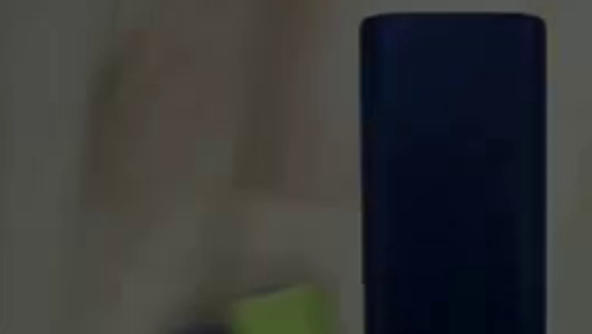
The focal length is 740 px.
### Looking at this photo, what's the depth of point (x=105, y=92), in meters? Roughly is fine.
Roughly 0.22 meters.

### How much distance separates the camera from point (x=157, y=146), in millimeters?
The camera is 221 millimeters from point (x=157, y=146).

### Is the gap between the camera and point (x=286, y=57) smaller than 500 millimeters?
Yes

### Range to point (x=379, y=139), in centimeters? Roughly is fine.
Around 10 centimeters.

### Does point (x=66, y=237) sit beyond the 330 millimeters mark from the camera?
No

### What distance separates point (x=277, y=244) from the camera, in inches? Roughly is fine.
That's 8 inches.

